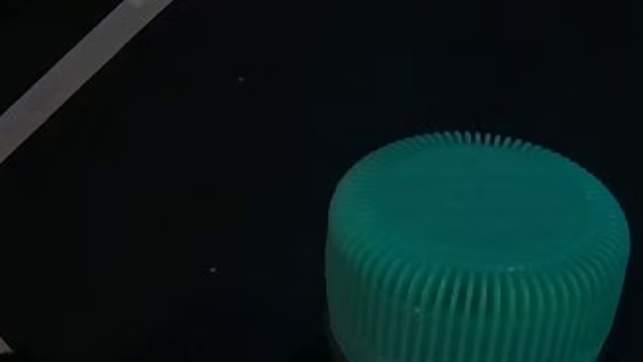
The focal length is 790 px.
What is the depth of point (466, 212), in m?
0.070
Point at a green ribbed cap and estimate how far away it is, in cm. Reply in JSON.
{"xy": [477, 247], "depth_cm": 6.6}
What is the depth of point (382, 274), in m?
0.066
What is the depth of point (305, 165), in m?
0.652
